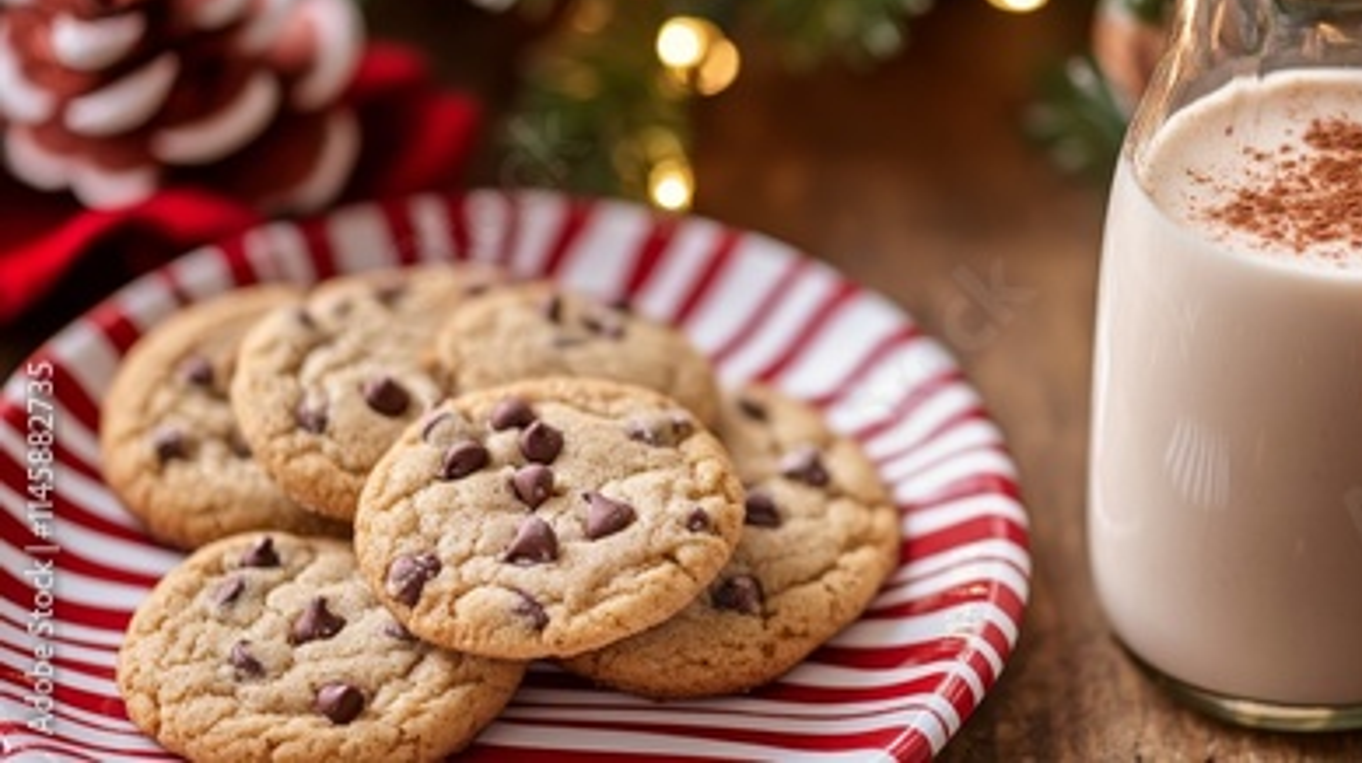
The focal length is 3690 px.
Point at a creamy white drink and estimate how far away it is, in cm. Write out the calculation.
Position in the image: (1321, 386)
Edges: (1286, 701), (1349, 71)
Apparent size = sqrt((1349 - 1286)^2 + (701 - 71)^2) = 633 px
Physical size ≈ 11.7 cm
Distance from the camera = focal length * physical size / apparent size = 3690 * 11.7 / 633 = 68.2 cm
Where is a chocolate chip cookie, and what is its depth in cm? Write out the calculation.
Position in the image: (547, 516)
Edges: (355, 544), (740, 488)
Apparent size = sqrt((740 - 355)^2 + (544 - 488)^2) = 389 px
Physical size ≈ 7.3 cm
Distance from the camera = focal length * physical size / apparent size = 3690 * 7.3 / 389 = 69.2 cm
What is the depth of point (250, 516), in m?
0.732
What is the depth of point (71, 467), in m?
0.762
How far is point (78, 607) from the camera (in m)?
0.727
